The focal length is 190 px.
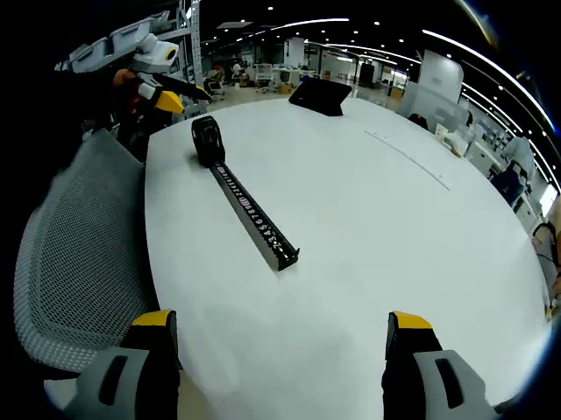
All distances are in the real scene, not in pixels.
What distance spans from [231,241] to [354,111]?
740mm

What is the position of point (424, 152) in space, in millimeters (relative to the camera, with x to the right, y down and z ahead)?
(466, -226, 444)

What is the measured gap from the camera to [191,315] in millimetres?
154

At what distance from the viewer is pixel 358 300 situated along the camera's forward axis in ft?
0.558

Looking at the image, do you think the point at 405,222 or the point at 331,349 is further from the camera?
the point at 405,222

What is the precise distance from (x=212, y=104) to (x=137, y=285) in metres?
3.489

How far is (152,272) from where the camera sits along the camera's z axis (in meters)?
0.182

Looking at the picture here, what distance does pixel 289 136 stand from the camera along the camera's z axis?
15.89 inches

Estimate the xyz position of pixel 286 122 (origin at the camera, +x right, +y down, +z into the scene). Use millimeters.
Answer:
(12, -284, 476)

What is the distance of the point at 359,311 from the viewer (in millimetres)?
162

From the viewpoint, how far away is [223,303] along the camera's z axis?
0.166 metres

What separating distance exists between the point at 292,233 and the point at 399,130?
0.657 meters

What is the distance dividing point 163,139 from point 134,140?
0.605m

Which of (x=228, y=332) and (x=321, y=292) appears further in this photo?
(x=321, y=292)

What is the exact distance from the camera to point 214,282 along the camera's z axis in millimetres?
181

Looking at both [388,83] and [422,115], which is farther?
[388,83]

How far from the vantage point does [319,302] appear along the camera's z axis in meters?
0.170

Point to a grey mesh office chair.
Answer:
[74, 254]
